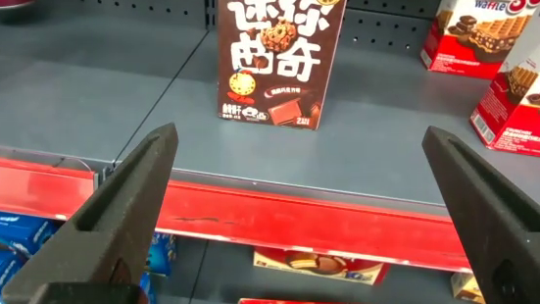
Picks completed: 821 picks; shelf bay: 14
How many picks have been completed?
821 picks
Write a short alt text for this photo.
A dark gripper faces a brown cookie box on a grey shelf with a red edge.
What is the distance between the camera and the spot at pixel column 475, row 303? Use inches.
20.2
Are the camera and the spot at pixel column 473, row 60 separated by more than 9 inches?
Yes.
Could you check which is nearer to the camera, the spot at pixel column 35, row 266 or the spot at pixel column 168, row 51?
spot at pixel column 35, row 266
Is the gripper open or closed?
Open
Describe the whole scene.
A dark two-finger gripper reaches toward a grey store shelf with a red front edge. A brown box with white Chinese characters and cookie pictures stands on the shelf, with red and white boxes to the right. Blue packages and more red packaging are partly visible on the level below.
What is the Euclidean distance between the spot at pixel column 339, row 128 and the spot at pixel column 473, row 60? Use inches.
8.0
